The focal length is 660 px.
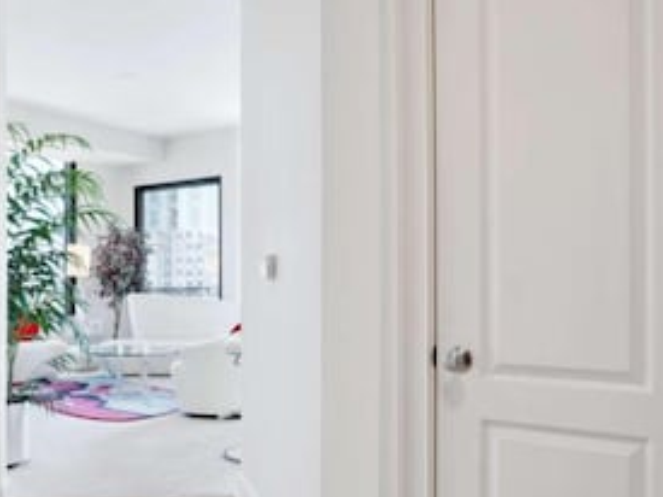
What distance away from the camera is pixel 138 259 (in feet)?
26.1

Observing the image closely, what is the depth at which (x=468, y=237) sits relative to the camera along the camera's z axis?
1.82m

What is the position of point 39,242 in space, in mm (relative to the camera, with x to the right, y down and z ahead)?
(-1729, -36, 3634)

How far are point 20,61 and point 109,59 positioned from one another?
0.75m

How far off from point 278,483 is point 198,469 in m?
1.30

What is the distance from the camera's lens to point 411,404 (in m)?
1.86

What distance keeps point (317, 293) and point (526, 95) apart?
81 cm

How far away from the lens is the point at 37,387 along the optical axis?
3517 mm

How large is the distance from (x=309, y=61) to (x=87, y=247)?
21.8ft

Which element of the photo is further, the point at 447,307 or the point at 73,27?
the point at 73,27

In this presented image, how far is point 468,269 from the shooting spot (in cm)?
182

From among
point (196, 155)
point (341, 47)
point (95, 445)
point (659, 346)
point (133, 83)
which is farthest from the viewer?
point (196, 155)

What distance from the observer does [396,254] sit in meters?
1.86

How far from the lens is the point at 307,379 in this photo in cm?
223

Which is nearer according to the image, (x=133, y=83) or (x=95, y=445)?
(x=95, y=445)

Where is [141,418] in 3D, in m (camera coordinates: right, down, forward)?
(-1.49, 1.32, 4.89)

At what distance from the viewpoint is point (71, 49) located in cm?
478

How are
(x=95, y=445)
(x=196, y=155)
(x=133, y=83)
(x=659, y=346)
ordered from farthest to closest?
(x=196, y=155) → (x=133, y=83) → (x=95, y=445) → (x=659, y=346)

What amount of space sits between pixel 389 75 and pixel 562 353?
0.84 meters

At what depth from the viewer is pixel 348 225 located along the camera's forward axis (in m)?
1.99

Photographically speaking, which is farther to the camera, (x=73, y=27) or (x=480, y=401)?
(x=73, y=27)

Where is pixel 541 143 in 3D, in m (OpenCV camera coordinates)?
(0.49, -0.26, 1.75)

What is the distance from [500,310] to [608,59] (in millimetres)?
640
